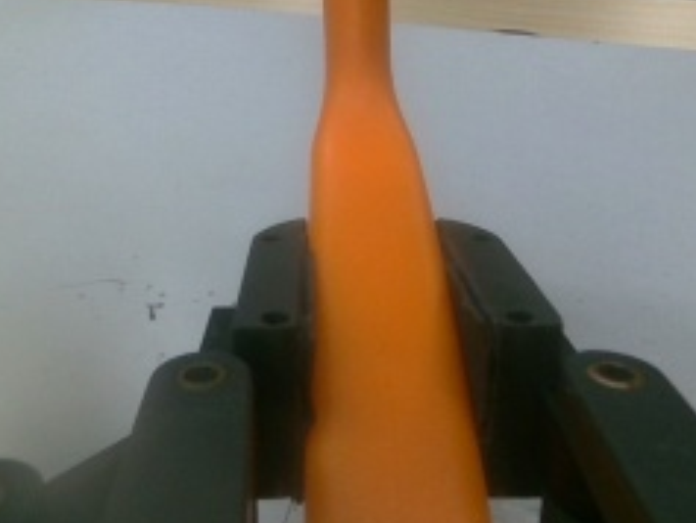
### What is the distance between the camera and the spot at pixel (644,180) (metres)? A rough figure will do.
0.25 m.

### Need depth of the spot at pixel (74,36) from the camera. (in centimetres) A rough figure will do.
39 cm.

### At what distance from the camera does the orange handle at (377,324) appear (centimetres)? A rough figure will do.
9 cm.

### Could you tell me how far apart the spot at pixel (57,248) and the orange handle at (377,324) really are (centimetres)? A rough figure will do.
20 cm.

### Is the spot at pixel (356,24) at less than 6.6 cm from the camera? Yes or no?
No.

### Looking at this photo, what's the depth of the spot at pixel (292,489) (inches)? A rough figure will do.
3 in.

